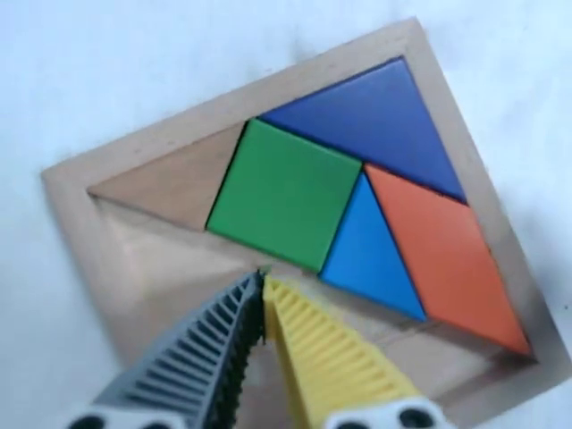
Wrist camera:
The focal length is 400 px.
The distance separating the green square located at (286, 197) and the square wooden tray located at (224, 115) is roughly 31 mm.
Measured in 3D, the distance from the surface at (556, 413) to the surface at (277, 238) is 107 mm.
From the lens, the green square located at (286, 197) is about 119 mm away.
The 3D distance between the surface at (264, 134) and the surface at (543, 201) comes to 93 mm.
